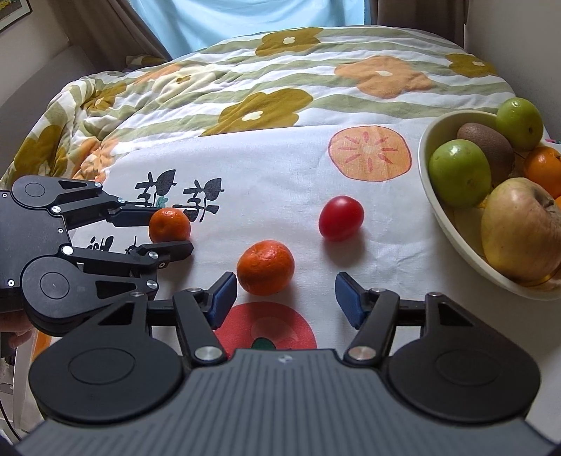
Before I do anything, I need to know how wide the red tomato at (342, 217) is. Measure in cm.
2.9 cm

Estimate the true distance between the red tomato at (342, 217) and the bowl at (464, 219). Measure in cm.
10.0 cm

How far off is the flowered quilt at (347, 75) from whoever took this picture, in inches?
26.2 in

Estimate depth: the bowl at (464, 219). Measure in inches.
6.6 in

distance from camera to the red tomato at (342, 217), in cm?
18.0 cm

